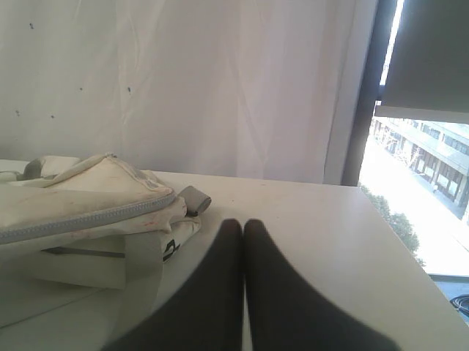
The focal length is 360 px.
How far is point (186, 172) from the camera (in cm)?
81.1
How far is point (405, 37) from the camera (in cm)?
82.4
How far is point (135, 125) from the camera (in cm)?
76.8
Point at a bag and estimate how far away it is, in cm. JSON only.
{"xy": [95, 222], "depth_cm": 37.6}
